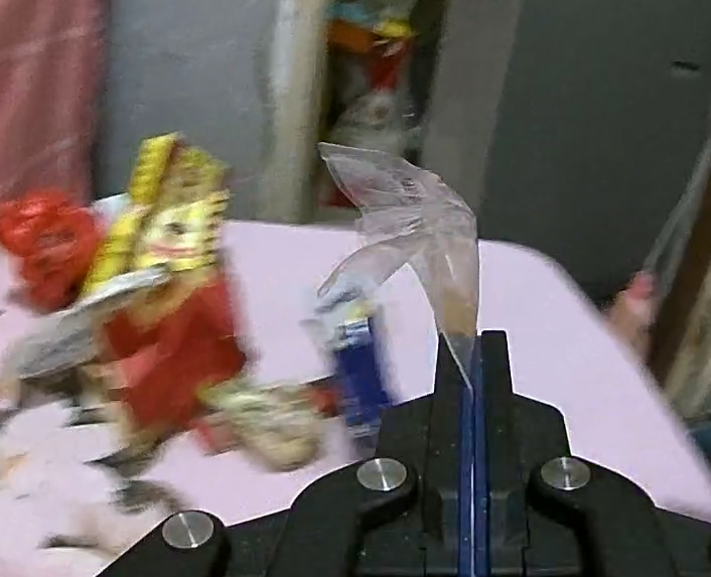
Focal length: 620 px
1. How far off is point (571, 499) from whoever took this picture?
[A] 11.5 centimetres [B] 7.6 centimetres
[B]
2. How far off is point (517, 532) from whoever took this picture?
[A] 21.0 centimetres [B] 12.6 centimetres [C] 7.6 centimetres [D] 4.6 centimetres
[C]
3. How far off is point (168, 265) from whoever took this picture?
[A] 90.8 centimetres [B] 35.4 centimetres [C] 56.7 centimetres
[B]
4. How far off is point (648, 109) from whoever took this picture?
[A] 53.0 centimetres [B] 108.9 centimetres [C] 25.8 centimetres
[B]
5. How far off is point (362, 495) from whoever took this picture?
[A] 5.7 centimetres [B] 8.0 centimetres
[B]
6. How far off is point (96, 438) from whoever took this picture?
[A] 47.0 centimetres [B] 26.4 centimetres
[B]
